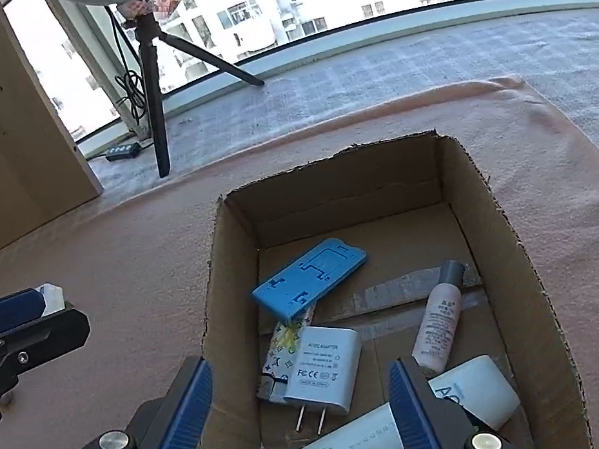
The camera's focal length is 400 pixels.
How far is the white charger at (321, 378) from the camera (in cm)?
22.5
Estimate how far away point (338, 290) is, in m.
0.269
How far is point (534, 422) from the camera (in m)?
0.169
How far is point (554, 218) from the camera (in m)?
0.249
